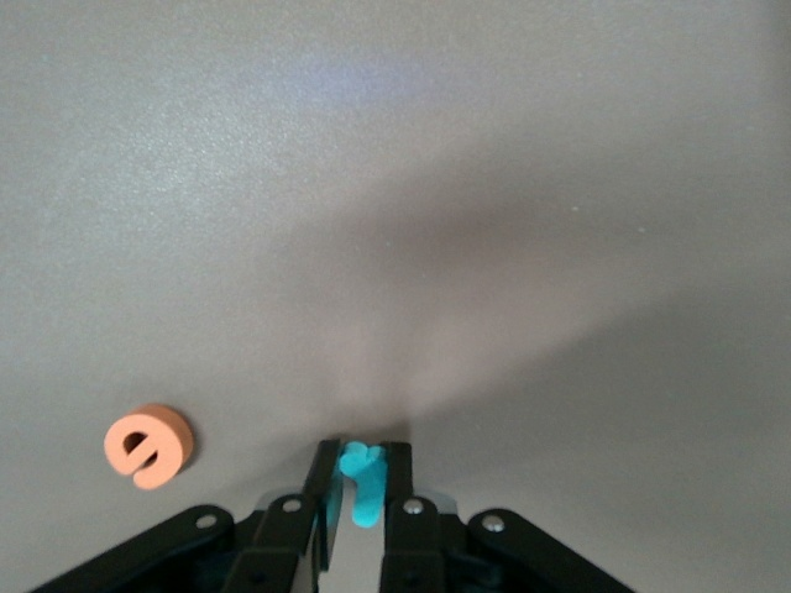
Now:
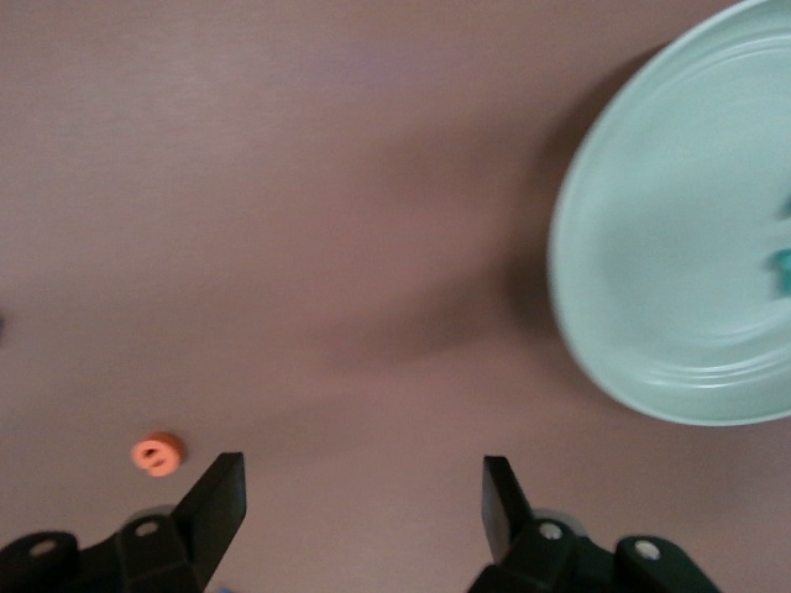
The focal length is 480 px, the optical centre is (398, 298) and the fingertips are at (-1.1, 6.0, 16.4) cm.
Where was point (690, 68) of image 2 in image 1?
out of view
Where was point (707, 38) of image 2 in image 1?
out of view
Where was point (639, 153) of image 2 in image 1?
out of view
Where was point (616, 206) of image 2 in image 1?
out of view
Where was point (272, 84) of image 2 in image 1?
out of view
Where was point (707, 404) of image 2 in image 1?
out of view
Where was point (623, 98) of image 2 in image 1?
out of view
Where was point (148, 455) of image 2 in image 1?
[132, 447]
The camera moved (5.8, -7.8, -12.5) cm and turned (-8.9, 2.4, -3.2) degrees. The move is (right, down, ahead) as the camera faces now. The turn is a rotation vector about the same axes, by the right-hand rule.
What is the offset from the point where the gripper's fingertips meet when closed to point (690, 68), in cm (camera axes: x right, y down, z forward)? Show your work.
Same point in image 1: out of view, so can't triangulate
Depth by eye ≈ 20.1 cm
Right of the camera ≈ 12.4 cm
Down from the camera ≈ -9.8 cm
From the fingertips = (right, down, depth) - fingertips = (12.4, -9.8, 20.1) - (-1.1, 6.0, 16.4) = (13.5, -15.8, 3.7) cm
Between the fingers? no
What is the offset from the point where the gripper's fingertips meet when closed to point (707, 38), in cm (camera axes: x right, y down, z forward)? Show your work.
Same point in image 1: out of view, so can't triangulate
Depth by eye ≈ 19.1 cm
Right of the camera ≈ 12.5 cm
Down from the camera ≈ -10.5 cm
From the fingertips = (right, down, depth) - fingertips = (12.5, -10.5, 19.1) - (-1.1, 6.0, 16.4) = (13.6, -16.5, 2.7) cm
Between the fingers? no
